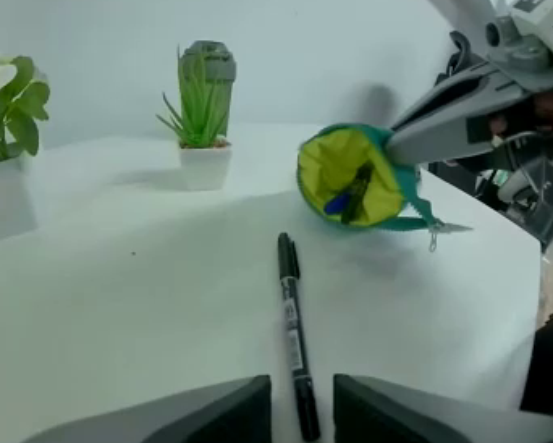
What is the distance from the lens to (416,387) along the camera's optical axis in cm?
10.1

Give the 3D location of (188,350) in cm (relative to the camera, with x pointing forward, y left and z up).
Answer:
(11.2, 4.7, -6.4)

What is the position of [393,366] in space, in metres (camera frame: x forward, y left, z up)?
(0.113, -0.066, -0.081)

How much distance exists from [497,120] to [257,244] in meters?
0.186

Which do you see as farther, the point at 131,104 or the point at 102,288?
the point at 131,104

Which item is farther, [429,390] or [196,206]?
[196,206]

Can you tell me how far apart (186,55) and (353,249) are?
0.349 m

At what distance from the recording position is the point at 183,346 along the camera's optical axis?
11.3 centimetres

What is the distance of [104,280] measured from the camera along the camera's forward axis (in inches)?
5.57

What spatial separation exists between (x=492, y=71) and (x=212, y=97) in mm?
231

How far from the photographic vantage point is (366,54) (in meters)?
0.723

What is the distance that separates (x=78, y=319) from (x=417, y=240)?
0.954 ft

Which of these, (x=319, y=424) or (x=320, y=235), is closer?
(x=319, y=424)

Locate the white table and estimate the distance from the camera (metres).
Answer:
(78, 282), 0.137 metres

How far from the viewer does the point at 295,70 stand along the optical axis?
24.95 inches

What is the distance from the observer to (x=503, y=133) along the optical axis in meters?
0.114

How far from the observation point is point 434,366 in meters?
0.113

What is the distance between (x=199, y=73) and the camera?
32.3 centimetres
